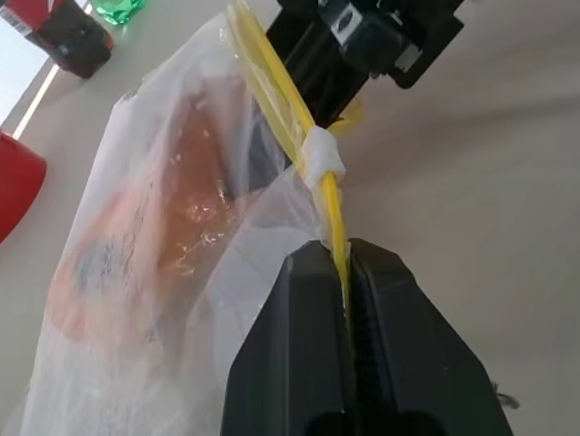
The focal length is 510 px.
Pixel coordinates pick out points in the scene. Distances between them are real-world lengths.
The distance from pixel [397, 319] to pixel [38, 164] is 42.1 centimeters.
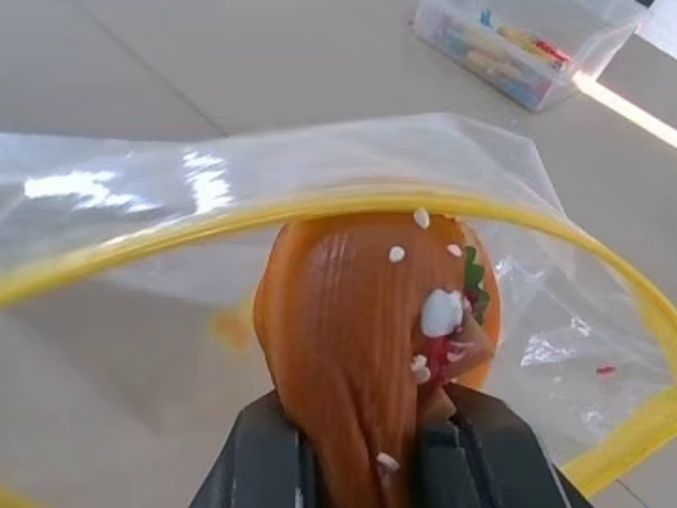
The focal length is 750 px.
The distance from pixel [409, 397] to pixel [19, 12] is 27.8 centimeters.
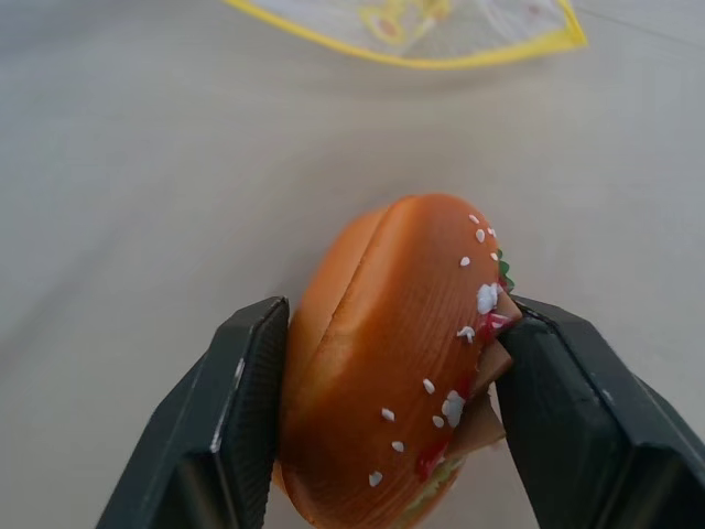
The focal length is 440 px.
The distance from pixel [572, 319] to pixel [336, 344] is 4.2 centimeters.
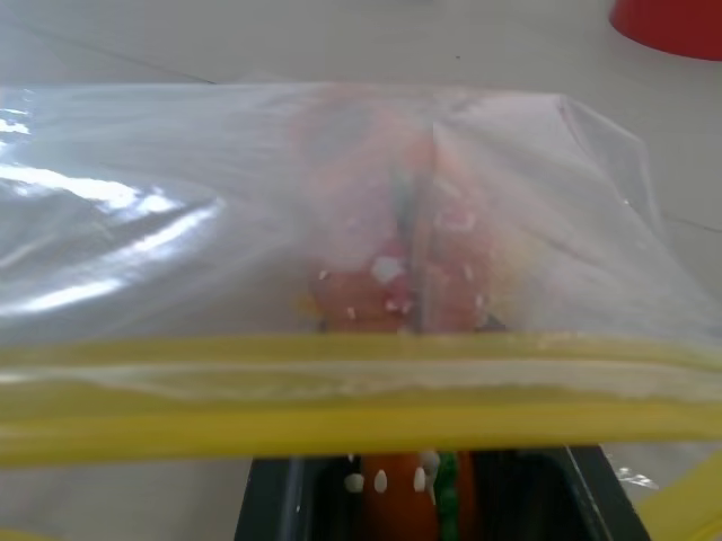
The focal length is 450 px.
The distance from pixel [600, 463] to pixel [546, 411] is 1.0 centimeters.
